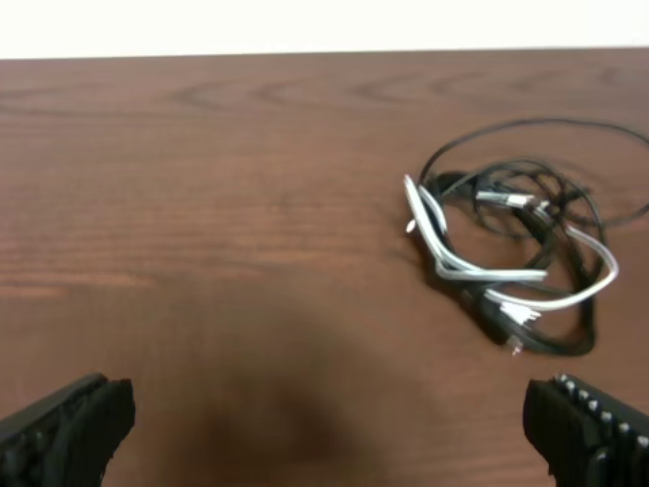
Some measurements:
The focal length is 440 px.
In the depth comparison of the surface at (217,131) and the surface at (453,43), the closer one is the surface at (217,131).
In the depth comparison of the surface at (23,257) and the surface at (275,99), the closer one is the surface at (23,257).
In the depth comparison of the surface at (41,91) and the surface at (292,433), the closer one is the surface at (292,433).
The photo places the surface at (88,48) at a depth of 0.511 m.
